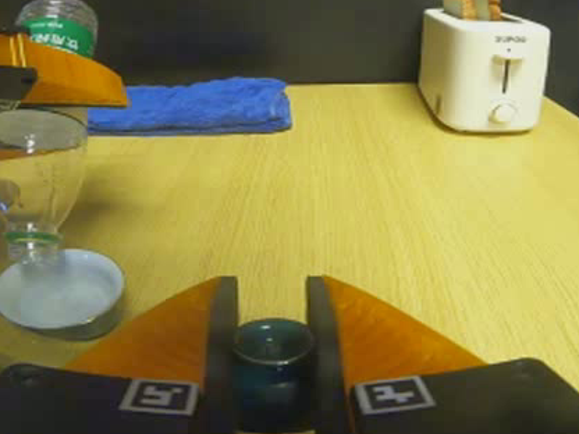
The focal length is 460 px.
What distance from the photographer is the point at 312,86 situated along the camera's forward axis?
0.700 meters

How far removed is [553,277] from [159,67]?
0.628 m

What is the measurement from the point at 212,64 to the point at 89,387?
65.5cm

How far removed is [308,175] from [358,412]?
0.385 metres

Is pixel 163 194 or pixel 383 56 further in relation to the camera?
pixel 383 56

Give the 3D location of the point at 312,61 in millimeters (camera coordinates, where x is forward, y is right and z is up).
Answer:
(655, 38, 273)

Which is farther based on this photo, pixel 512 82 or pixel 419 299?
pixel 512 82

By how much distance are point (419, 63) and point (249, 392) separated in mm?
688

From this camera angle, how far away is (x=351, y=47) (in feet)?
2.093

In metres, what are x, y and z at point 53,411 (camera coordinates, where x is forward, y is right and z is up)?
(0.067, -0.041, -0.043)

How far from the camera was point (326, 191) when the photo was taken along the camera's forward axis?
0.423 metres

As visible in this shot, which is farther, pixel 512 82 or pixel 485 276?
pixel 512 82

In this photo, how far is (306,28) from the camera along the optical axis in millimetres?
610

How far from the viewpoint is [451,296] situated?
28.4 cm

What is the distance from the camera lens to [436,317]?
270 millimetres

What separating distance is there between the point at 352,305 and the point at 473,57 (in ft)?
1.403

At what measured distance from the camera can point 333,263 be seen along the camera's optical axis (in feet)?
1.076

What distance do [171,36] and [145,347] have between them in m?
0.627

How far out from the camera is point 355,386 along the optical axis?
84 millimetres

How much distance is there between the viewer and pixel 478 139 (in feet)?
1.648

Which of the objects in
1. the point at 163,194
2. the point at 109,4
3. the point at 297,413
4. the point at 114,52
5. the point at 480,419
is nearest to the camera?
the point at 480,419

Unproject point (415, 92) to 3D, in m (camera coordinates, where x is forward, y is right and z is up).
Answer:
(0.663, 0.204, 0.217)

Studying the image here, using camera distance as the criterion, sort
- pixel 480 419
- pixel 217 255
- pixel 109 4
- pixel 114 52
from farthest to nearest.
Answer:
pixel 114 52
pixel 109 4
pixel 217 255
pixel 480 419
